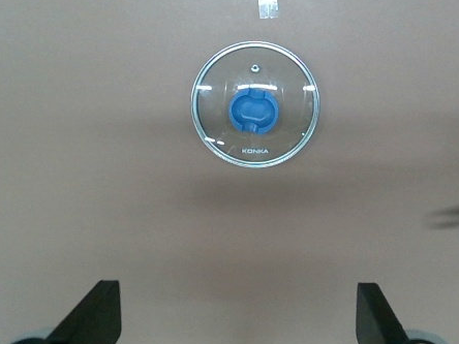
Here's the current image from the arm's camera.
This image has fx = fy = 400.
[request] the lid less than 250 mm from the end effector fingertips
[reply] No
